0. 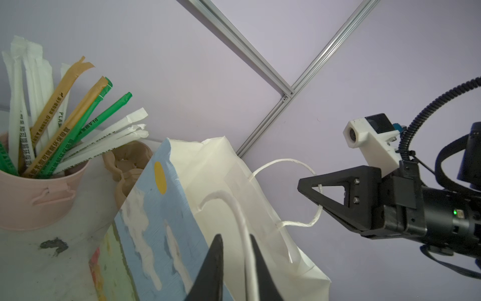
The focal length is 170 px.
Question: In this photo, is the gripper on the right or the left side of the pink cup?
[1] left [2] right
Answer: [2]

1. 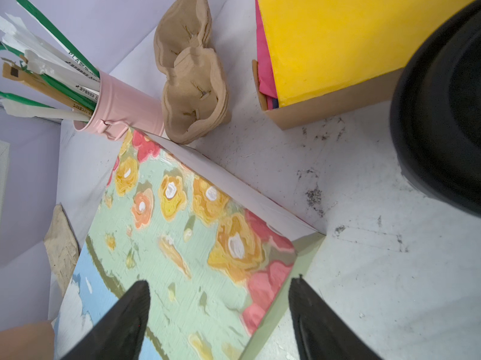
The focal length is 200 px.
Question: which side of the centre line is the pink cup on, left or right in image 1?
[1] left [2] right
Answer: [1]

